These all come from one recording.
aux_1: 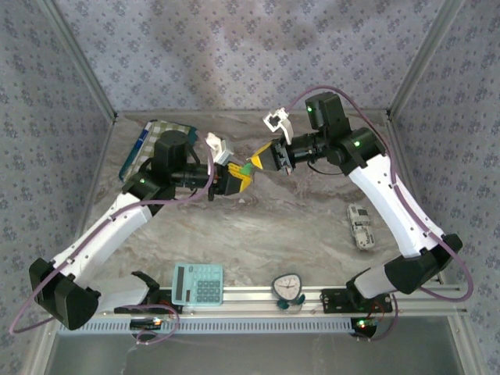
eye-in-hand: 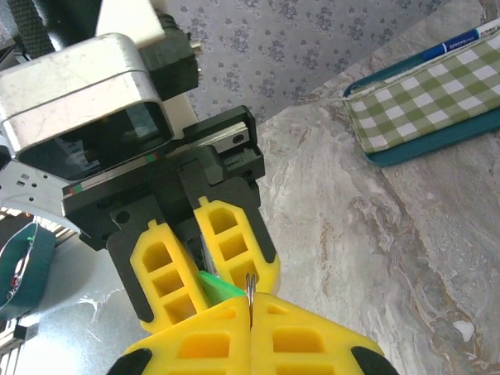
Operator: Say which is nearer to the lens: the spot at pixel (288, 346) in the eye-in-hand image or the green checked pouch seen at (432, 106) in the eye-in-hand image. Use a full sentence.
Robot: In the depth comparison of the spot at pixel (288, 346) in the eye-in-hand image and the green checked pouch seen at (432, 106) in the eye-in-hand image, the closer one is the spot at pixel (288, 346) in the eye-in-hand image.
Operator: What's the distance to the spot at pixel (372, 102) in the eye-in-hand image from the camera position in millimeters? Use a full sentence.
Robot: The z-distance from the camera to the spot at pixel (372, 102) in the eye-in-hand image is 601 millimeters.
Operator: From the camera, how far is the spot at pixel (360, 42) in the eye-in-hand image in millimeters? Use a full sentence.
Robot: In camera coordinates, the spot at pixel (360, 42) in the eye-in-hand image has a depth of 738 millimeters.
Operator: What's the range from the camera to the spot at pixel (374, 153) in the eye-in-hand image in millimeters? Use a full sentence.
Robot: The spot at pixel (374, 153) in the eye-in-hand image sits 538 millimeters from the camera.
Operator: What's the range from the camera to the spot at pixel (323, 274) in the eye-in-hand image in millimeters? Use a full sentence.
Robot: The estimated depth of the spot at pixel (323, 274) in the eye-in-hand image from the camera is 477 millimeters.
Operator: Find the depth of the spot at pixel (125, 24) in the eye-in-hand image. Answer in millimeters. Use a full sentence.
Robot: Measured from the camera, the spot at pixel (125, 24) in the eye-in-hand image is 96 millimeters away.
